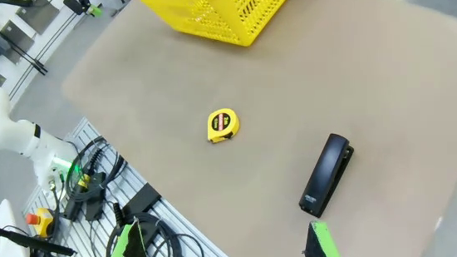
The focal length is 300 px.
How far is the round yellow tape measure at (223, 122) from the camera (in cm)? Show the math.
Real span ≈ 5.9 cm
Opposite edges: (223, 109), (223, 140)
Apparent span = 140 - 109 = 31 px
Distance = focal length · real span / apparent span = 300 · 5.9 / 31 = 57.1 cm
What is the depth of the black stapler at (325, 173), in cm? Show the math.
Real span ≈ 11.3 cm
Opposite edges: (307, 211), (344, 137)
Apparent span = √((344 - 307)² + (211 - 137)²) = 83 px
Distance = focal length · real span / apparent span = 300 · 11.3 / 83 = 40.8 cm
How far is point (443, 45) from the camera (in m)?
0.42
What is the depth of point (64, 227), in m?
0.87
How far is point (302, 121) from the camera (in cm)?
49.4
